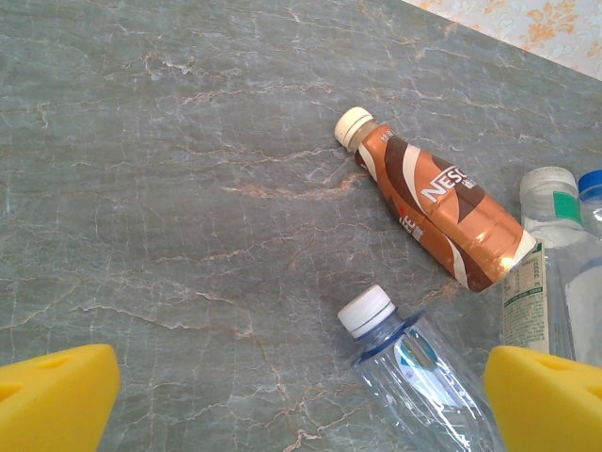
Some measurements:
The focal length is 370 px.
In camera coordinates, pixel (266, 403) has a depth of 22 cm.
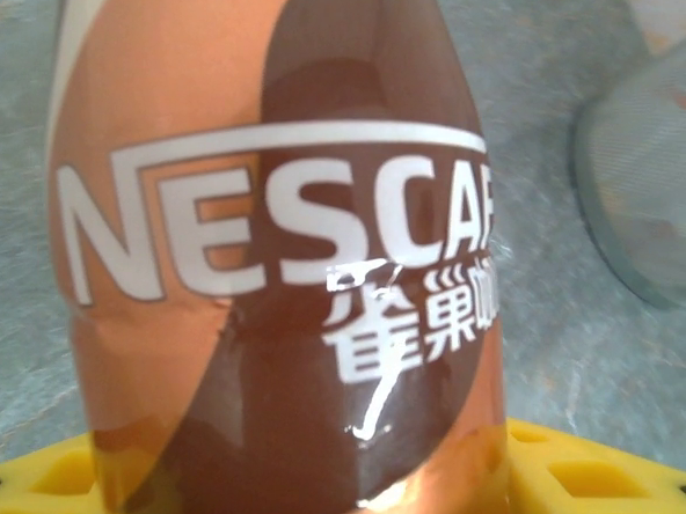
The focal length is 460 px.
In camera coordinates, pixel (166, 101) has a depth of 5 cm.
